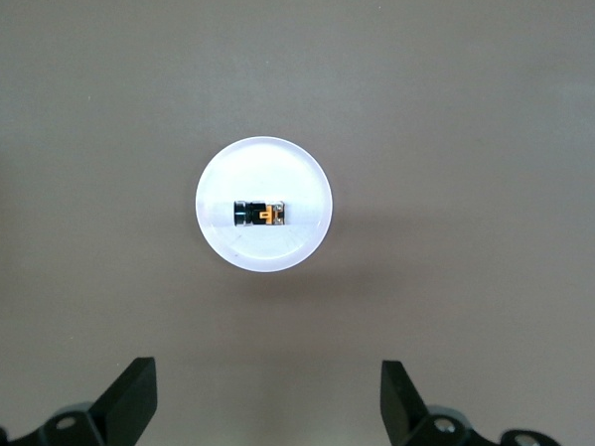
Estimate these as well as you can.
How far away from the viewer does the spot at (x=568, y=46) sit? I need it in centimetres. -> 51.4
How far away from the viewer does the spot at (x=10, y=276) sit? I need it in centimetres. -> 55.2
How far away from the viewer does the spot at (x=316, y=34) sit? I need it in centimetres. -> 50.4
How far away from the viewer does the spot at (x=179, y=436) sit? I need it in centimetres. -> 60.3
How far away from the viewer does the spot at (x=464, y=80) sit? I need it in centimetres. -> 51.8
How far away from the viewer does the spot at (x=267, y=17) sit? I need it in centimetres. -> 49.9
